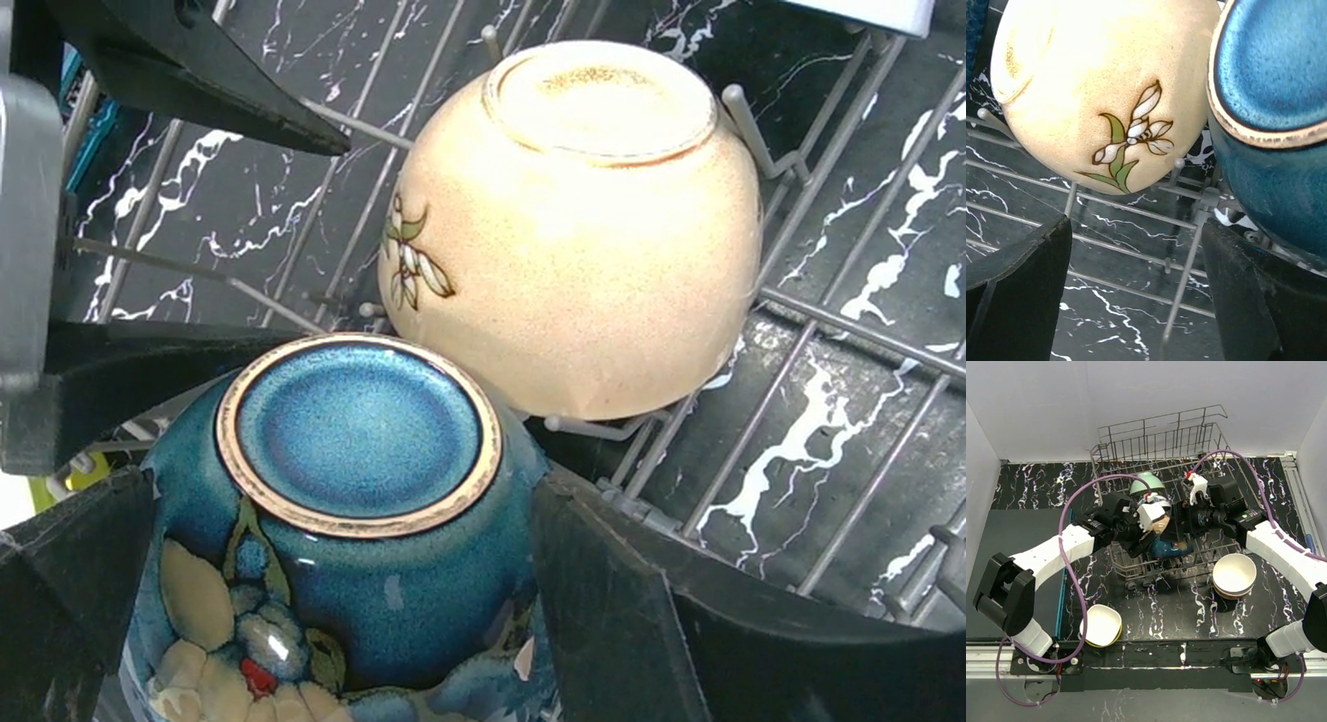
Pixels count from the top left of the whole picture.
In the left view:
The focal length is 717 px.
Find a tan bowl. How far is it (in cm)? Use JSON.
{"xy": [576, 231], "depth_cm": 17.1}
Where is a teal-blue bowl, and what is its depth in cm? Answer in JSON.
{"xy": [353, 494], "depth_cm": 13.8}
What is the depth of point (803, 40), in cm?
26.2
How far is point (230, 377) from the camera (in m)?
0.16
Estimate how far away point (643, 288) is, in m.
0.17
